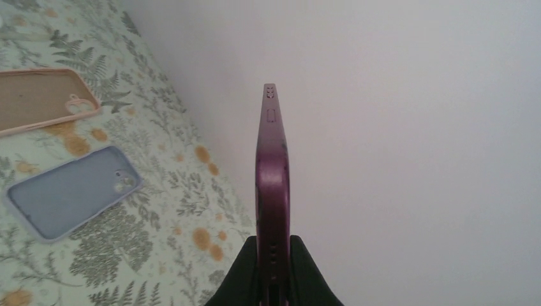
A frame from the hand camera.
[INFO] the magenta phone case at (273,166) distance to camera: 6.8 centimetres
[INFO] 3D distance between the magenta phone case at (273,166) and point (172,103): 55.4 centimetres
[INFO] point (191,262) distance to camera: 44.2 centimetres
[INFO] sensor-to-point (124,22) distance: 55.2 centimetres
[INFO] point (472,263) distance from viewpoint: 49.9 centimetres
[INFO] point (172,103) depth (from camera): 57.0 centimetres
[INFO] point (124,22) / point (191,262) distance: 48.7 centimetres
